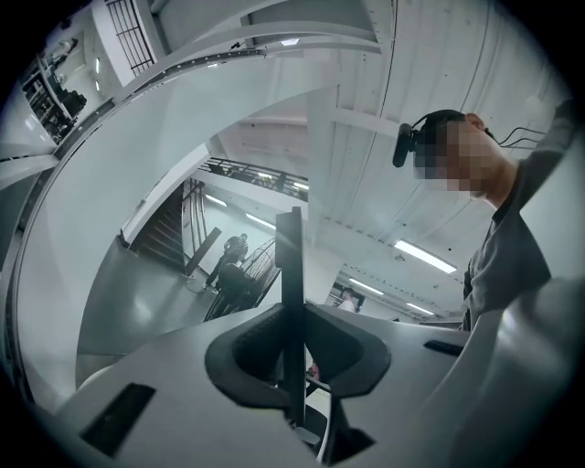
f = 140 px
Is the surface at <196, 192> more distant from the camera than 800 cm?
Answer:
No
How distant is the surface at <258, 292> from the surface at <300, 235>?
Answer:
75 cm
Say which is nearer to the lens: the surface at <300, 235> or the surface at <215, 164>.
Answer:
The surface at <300, 235>
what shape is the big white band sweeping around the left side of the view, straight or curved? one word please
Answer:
curved
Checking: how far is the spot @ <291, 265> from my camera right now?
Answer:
11 cm
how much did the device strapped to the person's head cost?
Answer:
i can't tell what it cost from the photo.
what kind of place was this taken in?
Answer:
it's indoors, in a big white space with stairs, railings and strip lights on the ceiling.
